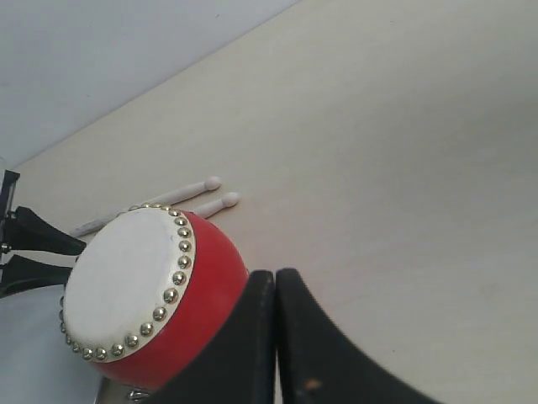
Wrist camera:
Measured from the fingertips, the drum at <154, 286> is 6.7 in away.
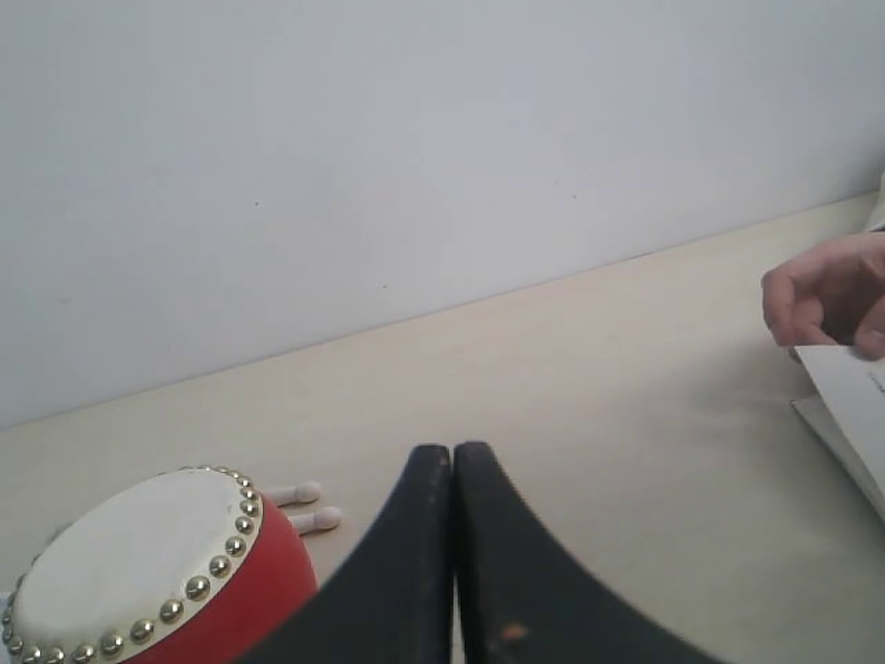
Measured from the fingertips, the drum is 8.2 in away.
